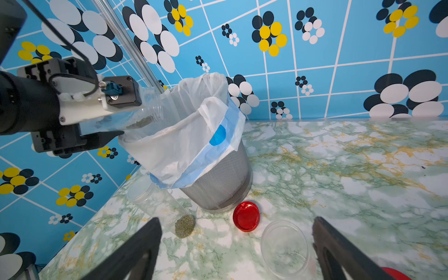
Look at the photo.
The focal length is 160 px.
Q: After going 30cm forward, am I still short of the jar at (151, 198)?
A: No.
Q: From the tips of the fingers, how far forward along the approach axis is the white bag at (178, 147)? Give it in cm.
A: 15.4cm.
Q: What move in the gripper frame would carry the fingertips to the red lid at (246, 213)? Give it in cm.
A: Right by 3.2cm, down by 23.9cm, forward by 20.2cm.
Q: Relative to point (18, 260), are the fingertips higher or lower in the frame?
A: Higher.
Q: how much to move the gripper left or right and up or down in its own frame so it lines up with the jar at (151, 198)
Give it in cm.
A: Left by 16.5cm, down by 15.7cm.
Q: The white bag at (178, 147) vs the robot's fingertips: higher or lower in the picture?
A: Higher.
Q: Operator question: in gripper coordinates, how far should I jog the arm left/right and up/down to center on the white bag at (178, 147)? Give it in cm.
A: Left by 9.0cm, down by 3.8cm.
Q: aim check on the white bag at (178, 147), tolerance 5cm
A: No.
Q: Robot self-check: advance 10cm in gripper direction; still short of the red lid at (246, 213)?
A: Yes.
